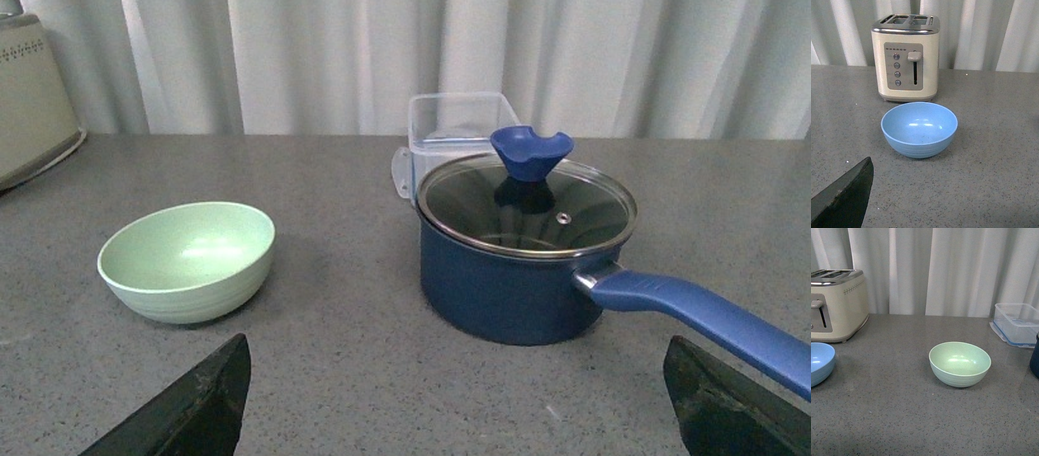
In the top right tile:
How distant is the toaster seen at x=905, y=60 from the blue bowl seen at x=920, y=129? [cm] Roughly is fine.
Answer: ~15cm
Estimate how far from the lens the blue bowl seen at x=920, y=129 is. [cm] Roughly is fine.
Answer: ~44cm
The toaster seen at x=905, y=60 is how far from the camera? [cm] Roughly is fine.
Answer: ~48cm
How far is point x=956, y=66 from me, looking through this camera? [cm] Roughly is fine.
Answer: ~77cm
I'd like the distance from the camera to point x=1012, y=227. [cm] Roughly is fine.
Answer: ~26cm
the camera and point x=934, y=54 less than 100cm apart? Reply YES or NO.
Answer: YES
